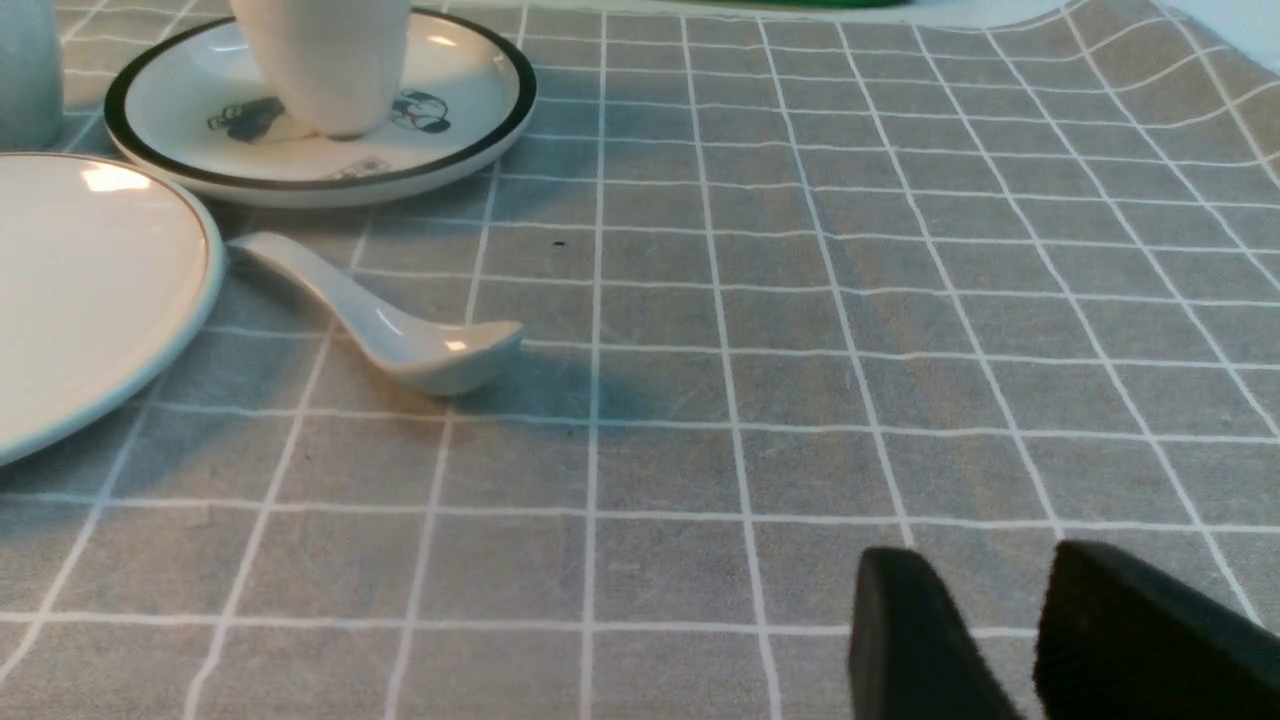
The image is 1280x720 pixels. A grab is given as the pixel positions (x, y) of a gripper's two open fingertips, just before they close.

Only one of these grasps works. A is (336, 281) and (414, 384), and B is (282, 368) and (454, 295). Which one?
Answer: B

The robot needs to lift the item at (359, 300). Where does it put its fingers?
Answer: [[310, 358], [404, 300]]

